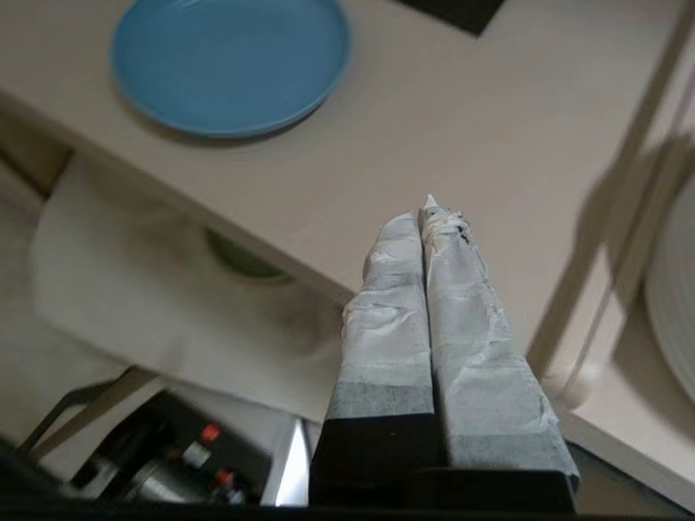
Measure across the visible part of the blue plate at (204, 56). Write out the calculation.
True size: about 18.6 cm
Opposite edges: (111, 56), (348, 56)
Size in the image = 348 - 111 = 237 px
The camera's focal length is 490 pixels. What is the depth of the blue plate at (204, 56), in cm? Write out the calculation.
Distance = focal length * true size / size in the image = 490 * 18.6 / 237 = 38.5 cm
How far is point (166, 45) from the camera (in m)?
0.406
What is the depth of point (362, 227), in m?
0.347
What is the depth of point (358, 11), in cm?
42.7
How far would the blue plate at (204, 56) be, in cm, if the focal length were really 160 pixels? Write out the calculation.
Distance = focal length * true size / size in the image = 160 * 18.6 / 237 = 12.6 cm
